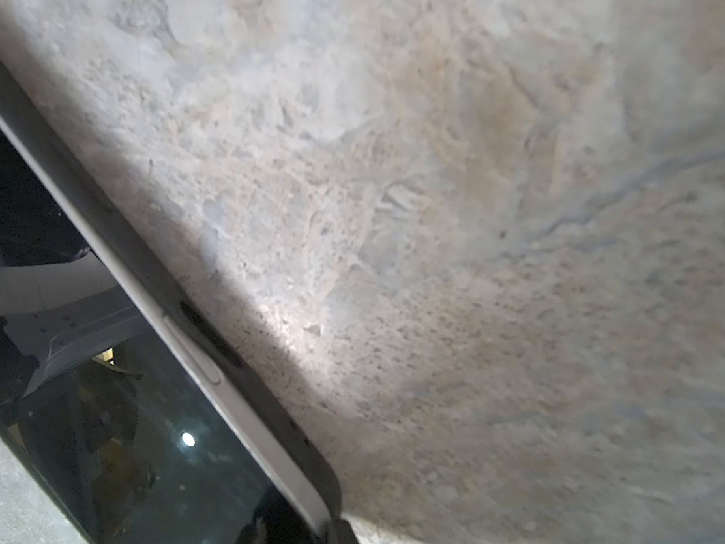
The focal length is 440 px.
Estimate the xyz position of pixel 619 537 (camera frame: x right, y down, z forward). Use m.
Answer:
(0.049, 0.049, 0.093)

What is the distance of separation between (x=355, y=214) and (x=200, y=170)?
34mm

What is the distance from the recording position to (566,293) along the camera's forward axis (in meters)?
0.083

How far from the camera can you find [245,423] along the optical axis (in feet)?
0.283

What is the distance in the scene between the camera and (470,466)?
0.095m

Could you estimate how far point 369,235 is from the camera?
0.281ft

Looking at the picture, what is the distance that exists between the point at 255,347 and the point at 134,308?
0.090 feet

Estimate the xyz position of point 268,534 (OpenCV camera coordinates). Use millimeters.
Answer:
(-21, 53, 90)

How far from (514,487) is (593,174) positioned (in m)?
0.058

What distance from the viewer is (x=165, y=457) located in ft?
0.310

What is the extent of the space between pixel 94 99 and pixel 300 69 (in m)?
0.046

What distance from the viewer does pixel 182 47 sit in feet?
0.270

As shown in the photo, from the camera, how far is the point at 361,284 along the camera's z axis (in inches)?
3.48

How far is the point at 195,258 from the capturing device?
93 millimetres

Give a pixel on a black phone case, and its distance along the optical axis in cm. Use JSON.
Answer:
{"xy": [126, 251], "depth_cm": 8.5}
